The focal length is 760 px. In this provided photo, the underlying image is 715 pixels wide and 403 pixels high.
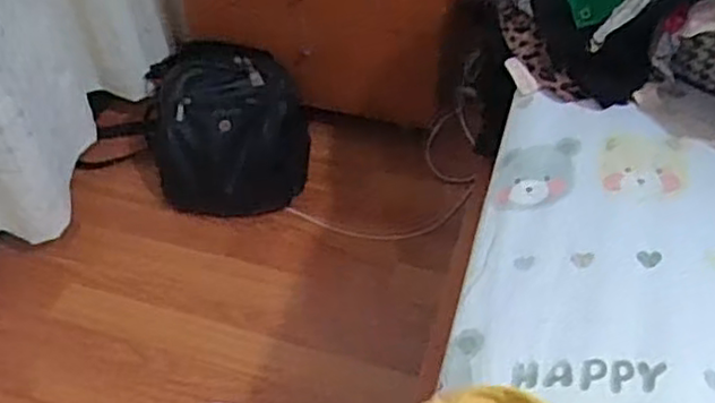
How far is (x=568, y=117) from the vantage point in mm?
840

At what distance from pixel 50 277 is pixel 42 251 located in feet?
0.187

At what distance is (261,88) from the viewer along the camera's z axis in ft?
4.320

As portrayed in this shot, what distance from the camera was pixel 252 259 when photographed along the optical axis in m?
1.344

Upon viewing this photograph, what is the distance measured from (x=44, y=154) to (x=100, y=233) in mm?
221

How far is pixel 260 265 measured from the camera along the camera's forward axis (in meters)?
1.335

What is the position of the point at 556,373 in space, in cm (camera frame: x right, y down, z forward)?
(16.3, 14.1, 62.5)

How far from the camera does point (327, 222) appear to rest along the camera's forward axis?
4.549 ft

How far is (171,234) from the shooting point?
4.501 feet

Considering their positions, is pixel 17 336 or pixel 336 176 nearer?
pixel 17 336

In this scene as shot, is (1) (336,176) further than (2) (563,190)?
Yes

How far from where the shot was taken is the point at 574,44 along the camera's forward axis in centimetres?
89.4

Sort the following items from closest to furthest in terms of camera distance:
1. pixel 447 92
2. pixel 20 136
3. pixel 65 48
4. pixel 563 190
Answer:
pixel 563 190, pixel 20 136, pixel 65 48, pixel 447 92

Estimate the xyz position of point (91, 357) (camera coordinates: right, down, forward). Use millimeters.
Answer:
(-416, 243, 1191)

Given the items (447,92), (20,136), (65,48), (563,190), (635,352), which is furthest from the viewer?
(447,92)

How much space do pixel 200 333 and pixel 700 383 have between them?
0.822 meters

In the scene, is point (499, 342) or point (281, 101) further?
point (281, 101)

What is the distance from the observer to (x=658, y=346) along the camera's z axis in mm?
630

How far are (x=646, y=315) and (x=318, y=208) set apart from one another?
2.721 feet

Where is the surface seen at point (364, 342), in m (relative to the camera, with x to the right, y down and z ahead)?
(0.012, 0.222, 1.202)

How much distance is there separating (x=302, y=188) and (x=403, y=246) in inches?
10.02

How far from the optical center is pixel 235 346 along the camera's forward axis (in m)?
1.219

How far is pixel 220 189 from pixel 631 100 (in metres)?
0.700
